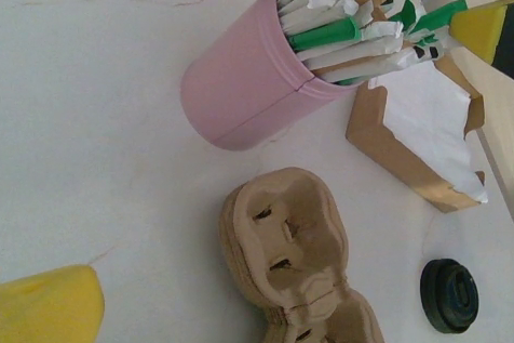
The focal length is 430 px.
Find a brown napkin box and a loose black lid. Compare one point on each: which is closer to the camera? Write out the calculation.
Brown napkin box: at (423, 139), depth ≈ 59.0 cm
Loose black lid: at (450, 295), depth ≈ 51.3 cm
Compare the depths: 51.3 < 59.0
Closer: loose black lid
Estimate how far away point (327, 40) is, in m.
0.263
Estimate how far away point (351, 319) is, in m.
0.371
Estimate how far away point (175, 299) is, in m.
0.339
